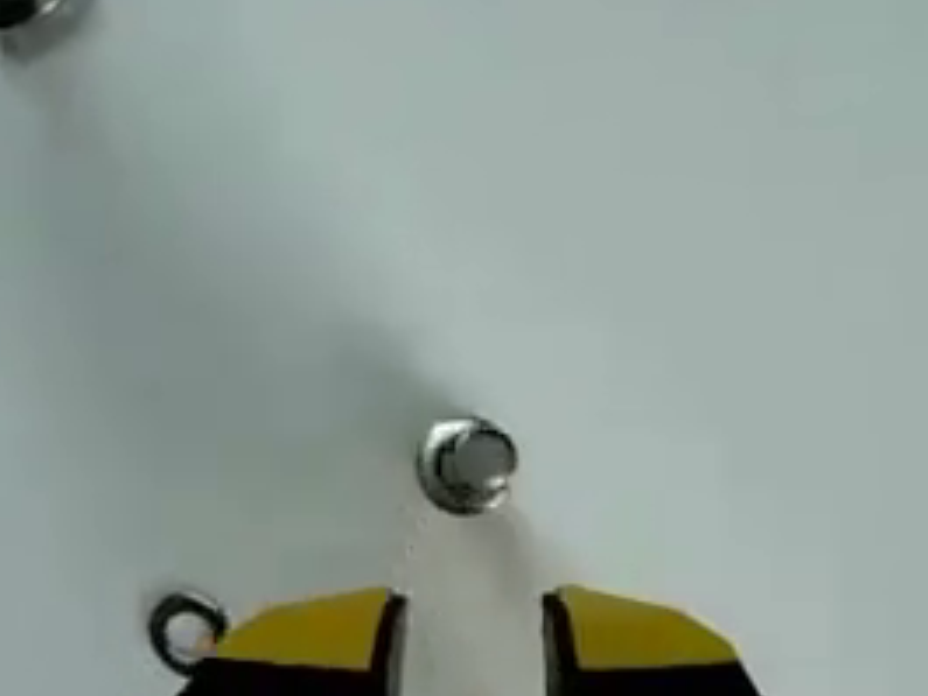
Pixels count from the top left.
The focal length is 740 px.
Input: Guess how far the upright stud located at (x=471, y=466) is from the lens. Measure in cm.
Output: About 14.5 cm from the camera.
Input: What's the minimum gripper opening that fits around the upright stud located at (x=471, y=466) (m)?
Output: 0.020 m wide.
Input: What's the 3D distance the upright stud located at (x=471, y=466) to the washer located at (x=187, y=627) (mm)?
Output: It's about 70 mm.
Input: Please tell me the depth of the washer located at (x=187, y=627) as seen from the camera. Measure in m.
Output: Its depth is about 0.137 m.
